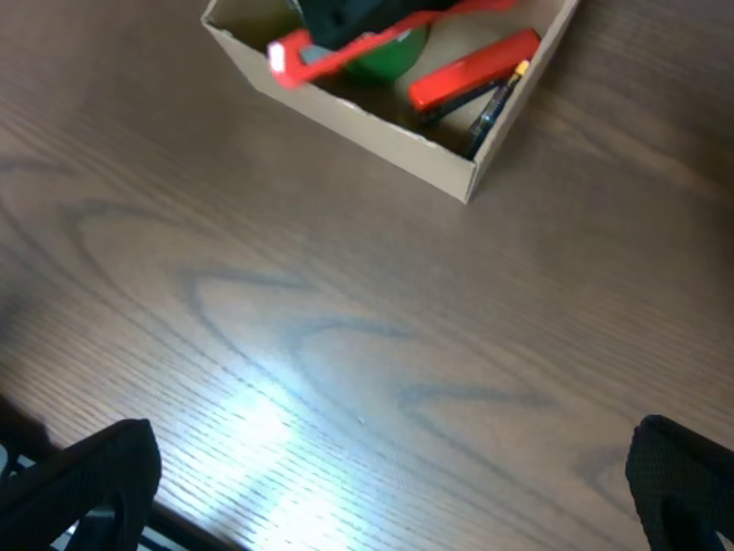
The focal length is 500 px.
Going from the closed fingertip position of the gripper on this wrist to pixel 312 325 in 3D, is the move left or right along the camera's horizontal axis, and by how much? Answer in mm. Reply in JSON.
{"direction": "left", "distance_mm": 45}

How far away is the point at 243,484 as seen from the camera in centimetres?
37.6

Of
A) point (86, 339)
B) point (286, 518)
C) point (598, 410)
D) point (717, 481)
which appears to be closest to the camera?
point (717, 481)

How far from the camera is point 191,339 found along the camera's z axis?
0.389 meters

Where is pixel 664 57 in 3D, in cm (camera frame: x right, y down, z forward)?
(22.4, -16.4, 36.0)

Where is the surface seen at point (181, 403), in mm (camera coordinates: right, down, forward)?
(-142, 98, 387)

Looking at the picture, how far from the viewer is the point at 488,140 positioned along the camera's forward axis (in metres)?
0.270

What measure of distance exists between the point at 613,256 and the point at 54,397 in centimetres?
44.3

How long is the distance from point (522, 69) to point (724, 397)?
0.270 m

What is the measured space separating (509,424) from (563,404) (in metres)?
0.041

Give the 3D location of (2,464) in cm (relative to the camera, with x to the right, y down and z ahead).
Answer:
(-26.6, 13.8, 37.4)

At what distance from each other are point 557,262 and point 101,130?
0.376m

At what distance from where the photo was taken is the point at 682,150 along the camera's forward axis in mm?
353

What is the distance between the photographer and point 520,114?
14.58 inches

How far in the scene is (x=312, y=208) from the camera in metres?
0.385

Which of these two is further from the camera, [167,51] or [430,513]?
[167,51]

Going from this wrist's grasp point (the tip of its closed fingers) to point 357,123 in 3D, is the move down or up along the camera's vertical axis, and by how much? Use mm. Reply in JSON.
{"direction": "up", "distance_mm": 131}

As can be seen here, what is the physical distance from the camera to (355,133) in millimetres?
349

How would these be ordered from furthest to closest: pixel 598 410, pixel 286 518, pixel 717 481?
pixel 286 518 → pixel 598 410 → pixel 717 481

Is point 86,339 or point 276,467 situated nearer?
point 276,467

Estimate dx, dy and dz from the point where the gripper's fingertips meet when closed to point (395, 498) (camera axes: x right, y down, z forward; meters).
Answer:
(0.017, 0.128, 0.266)

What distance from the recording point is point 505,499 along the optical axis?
351 mm

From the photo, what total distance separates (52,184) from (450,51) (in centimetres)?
33.8

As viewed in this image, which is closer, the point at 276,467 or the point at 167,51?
the point at 276,467

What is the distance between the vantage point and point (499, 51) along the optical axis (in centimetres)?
33.9

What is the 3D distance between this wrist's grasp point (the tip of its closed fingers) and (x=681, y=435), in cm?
5.1

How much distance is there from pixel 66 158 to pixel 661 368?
489mm
